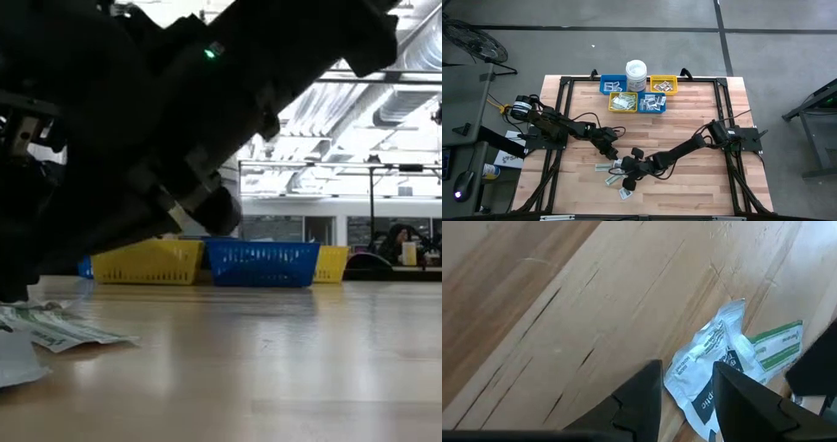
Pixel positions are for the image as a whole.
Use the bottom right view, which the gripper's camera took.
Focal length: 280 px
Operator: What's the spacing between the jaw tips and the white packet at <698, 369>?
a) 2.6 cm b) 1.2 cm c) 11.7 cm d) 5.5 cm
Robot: b)
